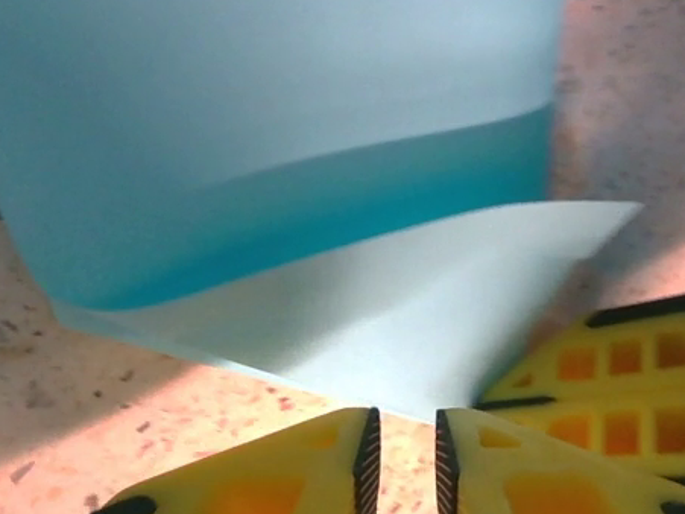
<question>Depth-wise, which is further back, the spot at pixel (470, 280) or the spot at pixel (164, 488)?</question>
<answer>the spot at pixel (470, 280)</answer>
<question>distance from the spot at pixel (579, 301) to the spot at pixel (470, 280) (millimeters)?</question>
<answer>48 mm</answer>
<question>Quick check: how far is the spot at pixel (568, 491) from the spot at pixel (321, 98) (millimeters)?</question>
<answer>66 mm</answer>
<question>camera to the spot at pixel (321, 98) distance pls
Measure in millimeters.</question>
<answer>94 mm</answer>
